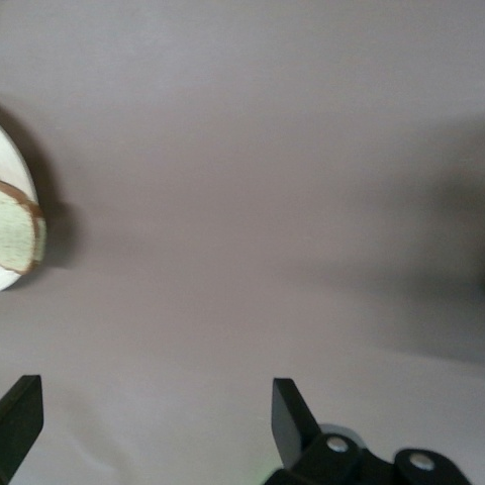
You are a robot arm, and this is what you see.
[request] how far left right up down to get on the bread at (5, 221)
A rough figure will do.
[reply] left by 22 centimeters, up by 5 centimeters
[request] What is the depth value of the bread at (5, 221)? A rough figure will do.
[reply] roughly 50 centimeters
